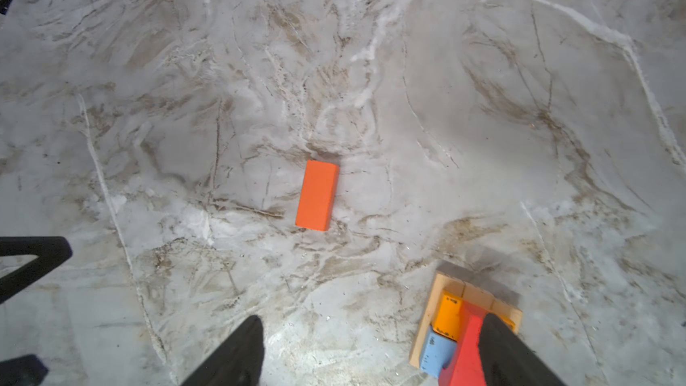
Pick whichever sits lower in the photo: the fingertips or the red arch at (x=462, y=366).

the red arch at (x=462, y=366)

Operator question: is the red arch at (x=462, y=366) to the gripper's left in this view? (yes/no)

no

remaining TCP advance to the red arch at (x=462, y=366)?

47 millimetres

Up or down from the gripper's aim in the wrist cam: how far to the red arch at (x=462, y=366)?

103 millimetres down

